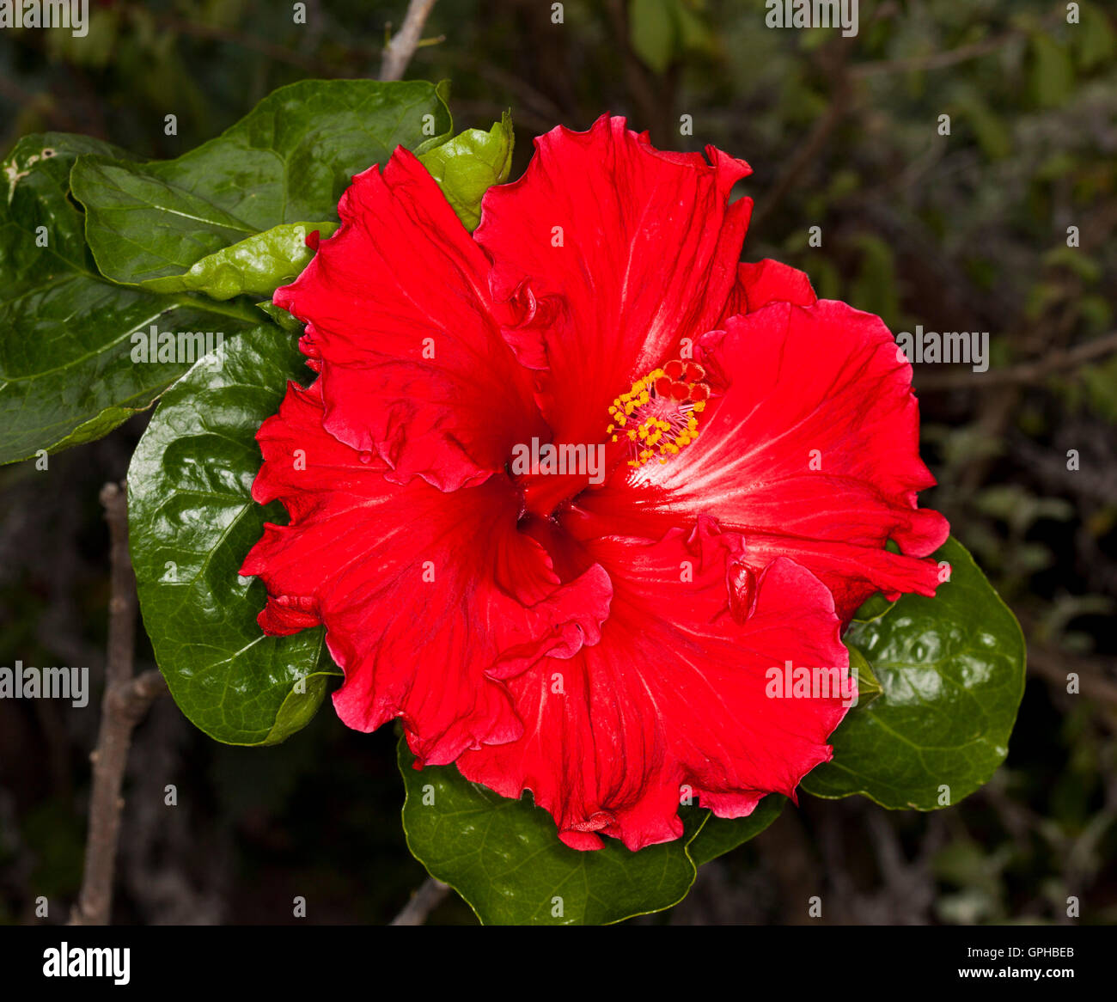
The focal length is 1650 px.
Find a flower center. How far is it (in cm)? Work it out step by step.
Pixel: (626, 442)
Opposite edges: (524, 497), (707, 383)
Size in the image = sqrt((707 - 524)^2 + (497 - 383)^2) = 216 px
Actual size ≈ 4.0 cm
Distance from the camera = focal length * actual size / size in the image = 1650 * 4.0 / 216 = 30.6 cm
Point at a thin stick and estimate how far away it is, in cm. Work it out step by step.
Pixel: (114, 722)
Opposite edges: (97, 923), (124, 494)
Size in the image = sqrt((124 - 97)^2 + (923 - 494)^2) = 430 px
Actual size ≈ 10.3 cm
Distance from the camera = focal length * actual size / size in the image = 1650 * 10.3 / 430 = 39.5 cm
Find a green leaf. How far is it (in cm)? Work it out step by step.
Pixel: (216, 545)
Opposite edges: (205, 364), (233, 743)
Size in the image = sqrt((233 - 205)^2 + (743 - 364)^2) = 380 px
Actual size ≈ 7.2 cm
Distance from the camera = focal length * actual size / size in the image = 1650 * 7.2 / 380 = 31.3 cm
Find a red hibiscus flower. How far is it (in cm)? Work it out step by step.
Pixel: (633, 503)
Opposite edges: (399, 151), (762, 793)
Size in the image = sqrt((762 - 399)^2 + (793 - 151)^2) = 738 px
Actual size ≈ 13.1 cm
Distance from the camera = focal length * actual size / size in the image = 1650 * 13.1 / 738 = 29.3 cm
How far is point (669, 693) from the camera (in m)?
0.29
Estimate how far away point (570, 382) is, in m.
0.30
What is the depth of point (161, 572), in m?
0.31
